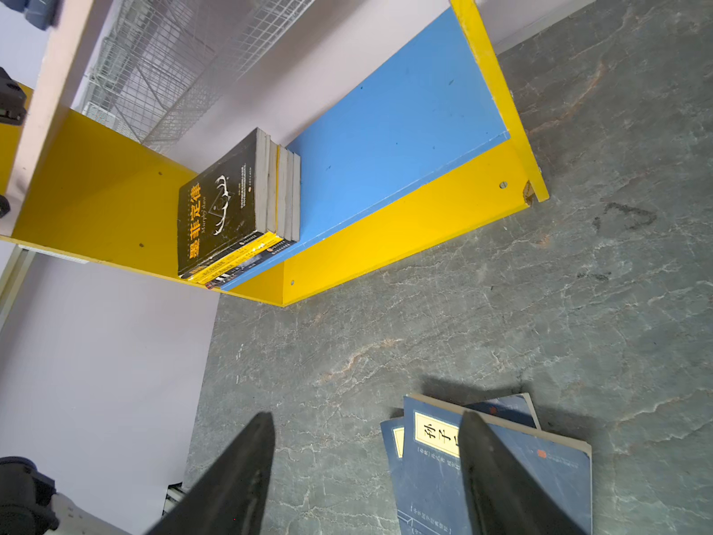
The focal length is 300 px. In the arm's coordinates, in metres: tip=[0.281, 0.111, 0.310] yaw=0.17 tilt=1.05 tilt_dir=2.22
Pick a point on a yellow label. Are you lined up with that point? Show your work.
Yellow label: pixel (436, 433)
Going straight down, the gripper lands at: (542, 406)
Gap right in the image ≈ -0.108 m
Gap up in the image ≈ -0.026 m
Image right, in the arm's axes = (cos(yaw), sin(yaw)) = (cos(0.17), sin(0.17)) = (0.986, 0.169)
Image up, in the arm's axes = (-sin(yaw), cos(yaw)) = (-0.169, 0.986)
Move = gap right · image right + gap up · image up = -0.108 · (0.986, 0.169) + (-0.026) · (-0.169, 0.986) = (-0.102, -0.044) m
Goal = tip + move = (0.281, 0.111) + (-0.102, -0.044) = (0.179, 0.067) m
Length of the move = √((-0.102)² + (-0.044)²) = 0.111 m
Lined up (within 0.02 m)? 0.111 ≥ 0.02, so no
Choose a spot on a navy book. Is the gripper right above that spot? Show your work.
Navy book: pixel (555, 458)
Going straight down, the gripper lands at: (542, 406)
Gap right in the image ≈ 0.008 m
Gap up in the image ≈ -0.039 m
Image right, in the arm's axes = (cos(yaw), sin(yaw)) = (cos(0.17), sin(0.17)) = (0.986, 0.169)
Image up, in the arm's axes = (-sin(yaw), cos(yaw)) = (-0.169, 0.986)
Move = gap right · image right + gap up · image up = 0.008 · (0.986, 0.169) + (-0.039) · (-0.169, 0.986) = (0.014, -0.037) m
Goal = tip + move = (0.281, 0.111) + (0.014, -0.037) = (0.295, 0.074) m
Length of the move = √(0.014² + (-0.037)²) = 0.040 m
Lined up (within 0.02 m)? 0.040 ≥ 0.02, so no
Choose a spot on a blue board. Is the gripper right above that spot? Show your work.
Blue board: pixel (418, 119)
Going straight down, the gripper lands at: (542, 406)
Gap right in the image ≈ -0.041 m
Gap up in the image ≈ 0.278 m
Image right, in the arm's axes = (cos(yaw), sin(yaw)) = (cos(0.17), sin(0.17)) = (0.986, 0.169)
Image up, in the arm's axes = (-sin(yaw), cos(yaw)) = (-0.169, 0.986)
Move = gap right · image right + gap up · image up = -0.041 · (0.986, 0.169) + 0.278 · (-0.169, 0.986) = (-0.087, 0.267) m
Goal = tip + move = (0.281, 0.111) + (-0.087, 0.267) = (0.194, 0.378) m
Length of the move = √((-0.087)² + 0.267²) = 0.281 m
Lined up (within 0.02 m)? 0.281 ≥ 0.02, so no
